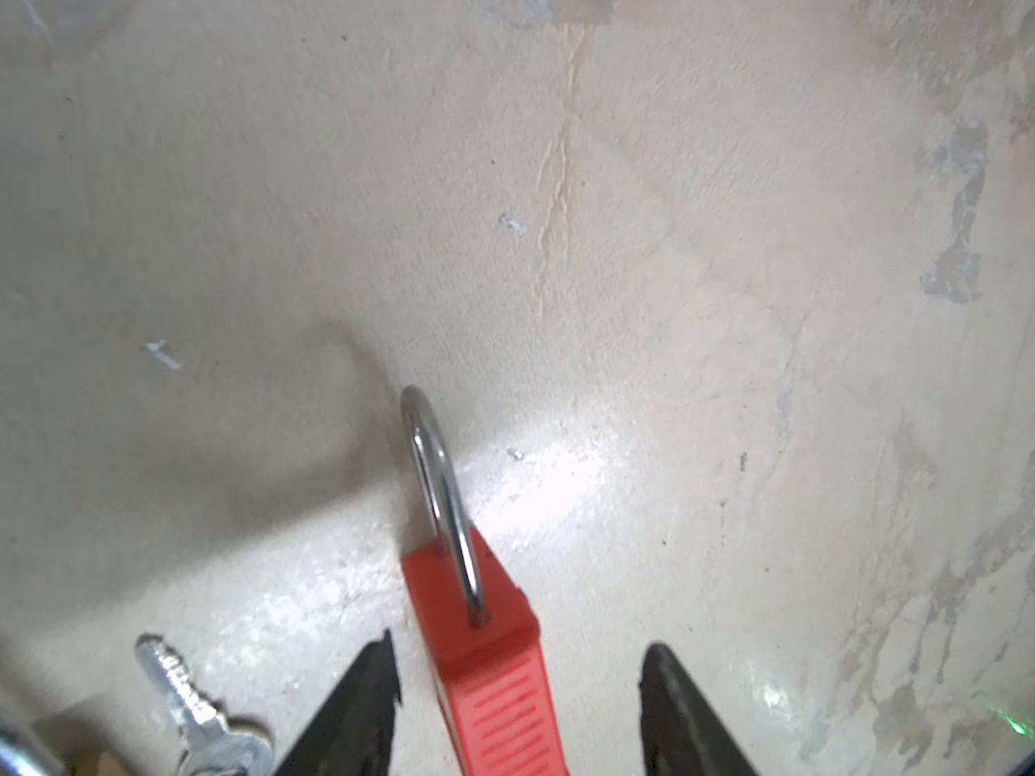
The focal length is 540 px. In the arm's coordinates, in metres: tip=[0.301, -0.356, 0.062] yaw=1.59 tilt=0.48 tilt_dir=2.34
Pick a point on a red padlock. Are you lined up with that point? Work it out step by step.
Red padlock: pixel (482, 640)
Where the gripper would land: (502, 657)
Offset right in the image: about -0.002 m
Offset up in the image: about 0.002 m
Image right, in the arm's axes = (cos(yaw), sin(yaw)) = (cos(1.59), sin(1.59)) = (-0.019, 1.000)
Image up, in the arm's axes = (-sin(yaw), cos(yaw)) = (-1.000, -0.019)
Move = offset right * image right + offset up * image up = -0.002 * (-0.019, 1.000) + 0.002 * (-1.000, -0.019) = (-0.002, -0.002) m
Target = tip + move = (0.301, -0.356) + (-0.002, -0.002) = (0.299, -0.358) m
Length of the move = sqrt((-0.002)^2 + (-0.002)^2) = 0.003 m
Lined up (within 0.02 m)? 0.003 < 0.02, so yes
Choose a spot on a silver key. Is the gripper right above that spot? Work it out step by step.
Silver key: pixel (229, 752)
Where the gripper would land: (502, 657)
Offset right in the image: about -0.051 m
Offset up in the image: about -0.035 m
Image right, in the arm's axes = (cos(yaw), sin(yaw)) = (cos(1.59), sin(1.59)) = (-0.019, 1.000)
Image up, in the arm's axes = (-sin(yaw), cos(yaw)) = (-1.000, -0.019)
Move = offset right * image right + offset up * image up = -0.051 * (-0.019, 1.000) + (-0.035) * (-1.000, -0.019) = (0.036, -0.050) m
Target = tip + move = (0.301, -0.356) + (0.036, -0.050) = (0.337, -0.406) m
Length of the move = sqrt(0.036^2 + (-0.050)^2) = 0.062 m
Lined up (within 0.02 m)? 0.062 >= 0.02, so no
